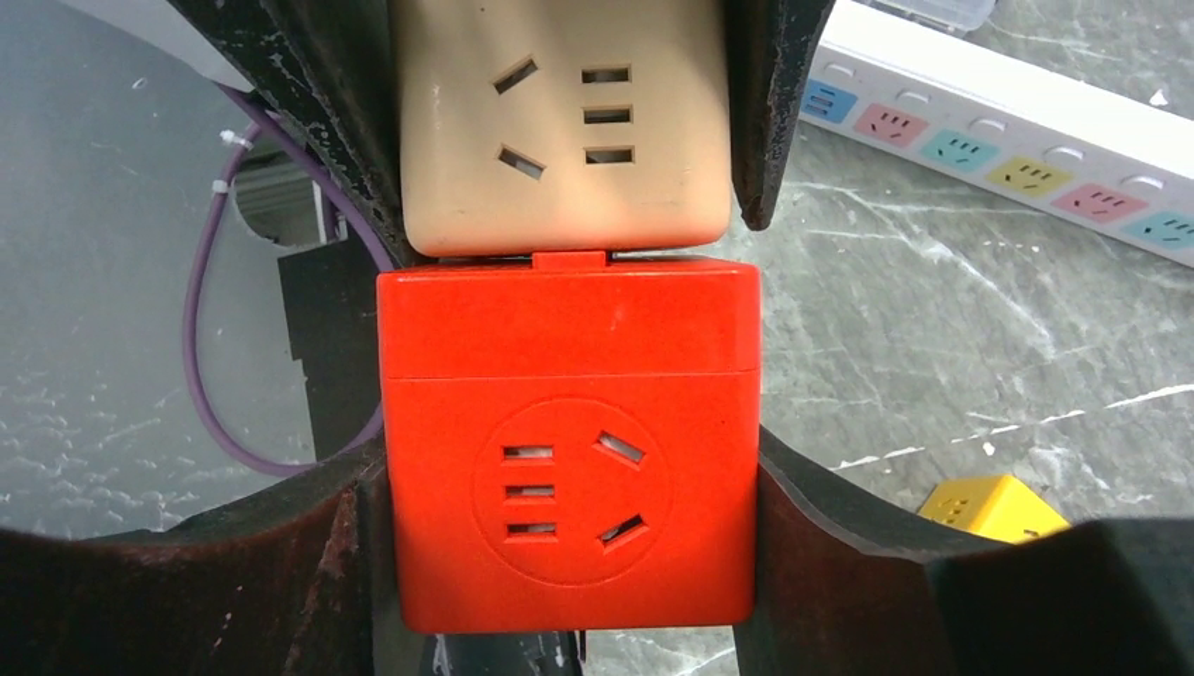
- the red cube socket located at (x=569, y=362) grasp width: 5.7 centimetres
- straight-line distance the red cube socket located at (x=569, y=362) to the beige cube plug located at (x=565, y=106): 4.0 centimetres
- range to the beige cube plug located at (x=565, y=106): 9.6 centimetres
